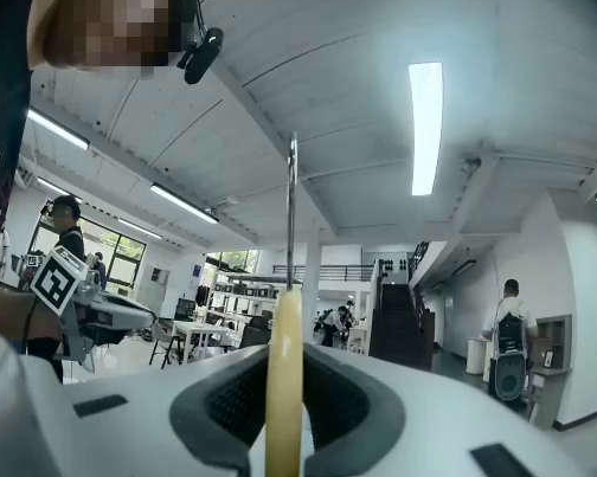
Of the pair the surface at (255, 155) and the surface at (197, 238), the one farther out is the surface at (197, 238).
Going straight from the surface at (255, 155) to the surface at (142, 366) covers 3.34 m.
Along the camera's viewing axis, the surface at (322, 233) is 3.33 m out.
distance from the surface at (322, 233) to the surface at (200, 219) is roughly 2.56 m
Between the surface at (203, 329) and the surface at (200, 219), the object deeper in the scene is the surface at (200, 219).
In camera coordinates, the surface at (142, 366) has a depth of 1.70 m.
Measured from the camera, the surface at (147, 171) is 2.02 m away.
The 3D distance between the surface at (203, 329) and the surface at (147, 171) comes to 2.55 m.
